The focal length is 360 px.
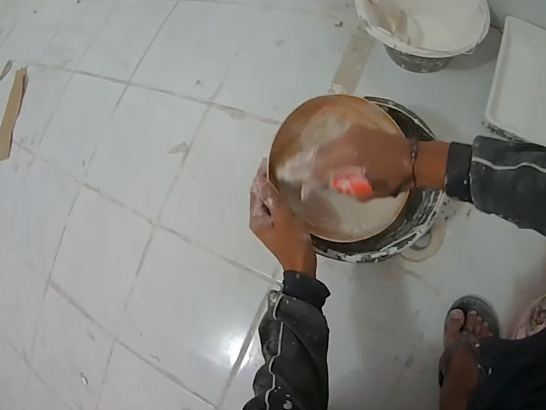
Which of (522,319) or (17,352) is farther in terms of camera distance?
(17,352)

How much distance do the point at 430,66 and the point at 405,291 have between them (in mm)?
440

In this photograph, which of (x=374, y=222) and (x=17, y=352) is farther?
(x=17, y=352)

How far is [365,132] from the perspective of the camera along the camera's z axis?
14.65 inches

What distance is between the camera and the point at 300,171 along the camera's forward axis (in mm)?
415

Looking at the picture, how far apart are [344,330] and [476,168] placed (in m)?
0.43

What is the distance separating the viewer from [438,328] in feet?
1.90

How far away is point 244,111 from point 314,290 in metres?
0.47

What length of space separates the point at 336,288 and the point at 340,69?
45.6cm

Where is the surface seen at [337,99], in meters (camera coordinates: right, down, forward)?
(0.091, -0.152, 0.498)

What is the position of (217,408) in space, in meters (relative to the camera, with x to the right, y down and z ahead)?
(-0.124, 0.426, 0.664)

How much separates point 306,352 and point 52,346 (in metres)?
0.80

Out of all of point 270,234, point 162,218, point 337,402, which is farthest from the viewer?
point 162,218

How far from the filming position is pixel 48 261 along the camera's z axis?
2.812ft

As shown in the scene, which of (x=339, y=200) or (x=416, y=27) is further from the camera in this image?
(x=416, y=27)

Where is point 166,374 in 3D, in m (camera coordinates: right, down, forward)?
(-0.240, 0.369, 0.703)

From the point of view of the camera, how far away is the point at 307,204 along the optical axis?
530 millimetres

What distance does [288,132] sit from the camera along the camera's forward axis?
49.1cm

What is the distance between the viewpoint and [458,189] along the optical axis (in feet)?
1.07

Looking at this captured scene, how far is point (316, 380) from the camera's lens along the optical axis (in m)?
0.38

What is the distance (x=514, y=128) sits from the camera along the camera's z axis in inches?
22.44

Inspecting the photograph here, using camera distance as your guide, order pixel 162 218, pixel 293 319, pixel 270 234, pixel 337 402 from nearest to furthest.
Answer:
pixel 293 319 < pixel 270 234 < pixel 337 402 < pixel 162 218

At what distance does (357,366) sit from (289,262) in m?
0.32
